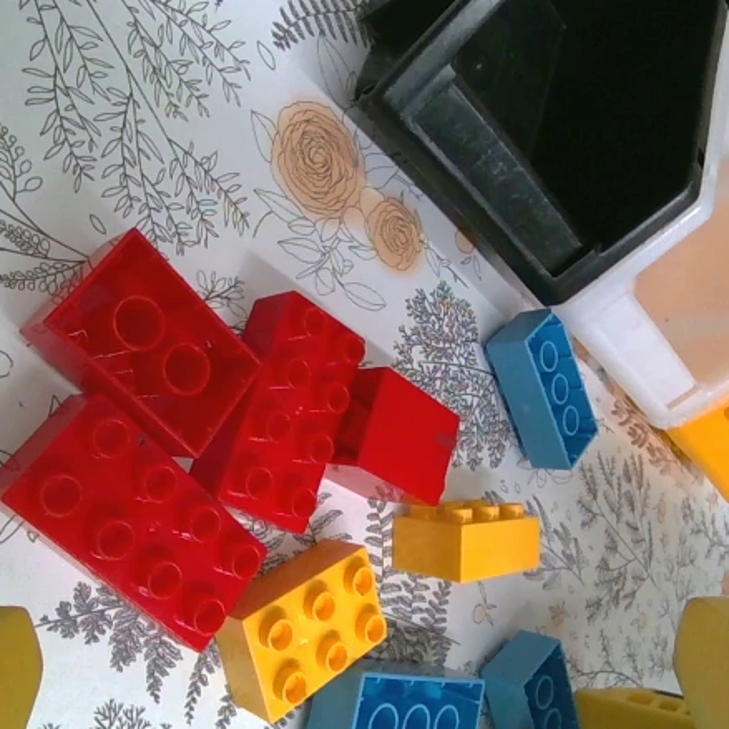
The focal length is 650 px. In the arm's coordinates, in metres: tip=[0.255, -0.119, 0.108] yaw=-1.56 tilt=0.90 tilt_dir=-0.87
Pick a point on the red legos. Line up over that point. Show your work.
Red legos: at (289, 410)
Where the gripper would land: (128, 565)
Gap right in the picture ≈ 0.047 m
Gap up in the picture ≈ 0.037 m
Picture right, in the arm's axes = (cos(yaw), sin(yaw)) = (cos(-1.56), sin(-1.56)) = (0.011, -1.000)
Picture up, in the arm's axes = (-sin(yaw), cos(yaw)) = (1.000, 0.011)
Move = gap right × picture right + gap up × picture up = 0.047 × (0.011, -1.000) + 0.037 × (1.000, 0.011) = (0.038, -0.047) m
Goal = tip + move = (0.255, -0.119) + (0.038, -0.047) = (0.293, -0.166) m
Distance to move = √(0.038² + (-0.047)²) = 0.060 m
Lined up before moving (within 0.02 m)? 0.060 ≥ 0.02, so no
